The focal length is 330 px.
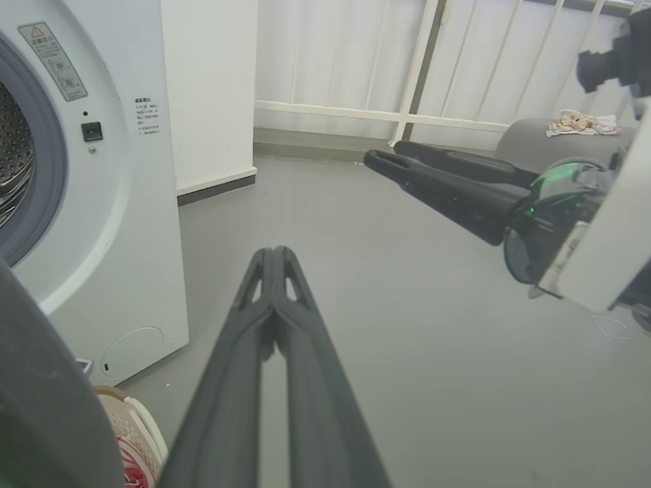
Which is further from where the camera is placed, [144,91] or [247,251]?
[247,251]

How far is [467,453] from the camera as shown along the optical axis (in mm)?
625

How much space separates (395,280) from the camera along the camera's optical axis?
40.11 inches

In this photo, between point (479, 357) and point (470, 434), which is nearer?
point (470, 434)

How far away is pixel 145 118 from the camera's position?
0.400m

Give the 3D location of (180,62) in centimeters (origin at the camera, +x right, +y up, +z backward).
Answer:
(-44.6, 56.1, -96.1)

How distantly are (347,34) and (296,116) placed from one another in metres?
0.499

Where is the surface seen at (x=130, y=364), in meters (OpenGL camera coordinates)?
(-0.358, -0.222, -0.576)

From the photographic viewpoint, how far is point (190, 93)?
1.032 m

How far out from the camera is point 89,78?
347 millimetres

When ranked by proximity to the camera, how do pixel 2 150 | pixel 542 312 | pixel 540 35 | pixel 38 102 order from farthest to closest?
1. pixel 540 35
2. pixel 542 312
3. pixel 2 150
4. pixel 38 102

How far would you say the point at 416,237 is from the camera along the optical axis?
4.112 ft

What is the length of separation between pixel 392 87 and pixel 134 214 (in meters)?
1.747

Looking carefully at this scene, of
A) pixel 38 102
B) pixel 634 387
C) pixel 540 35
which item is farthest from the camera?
pixel 540 35

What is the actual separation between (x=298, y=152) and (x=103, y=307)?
1484mm

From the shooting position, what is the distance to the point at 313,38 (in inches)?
66.35

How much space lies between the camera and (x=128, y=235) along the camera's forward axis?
0.456m

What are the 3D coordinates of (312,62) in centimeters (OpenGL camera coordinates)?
(-7.4, 97.7, -175.3)

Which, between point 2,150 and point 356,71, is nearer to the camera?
point 2,150

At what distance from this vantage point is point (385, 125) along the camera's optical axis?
2.004 meters

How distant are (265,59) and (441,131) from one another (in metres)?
1.080

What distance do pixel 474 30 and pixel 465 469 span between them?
1.879 m

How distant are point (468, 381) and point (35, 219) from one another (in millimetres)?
836
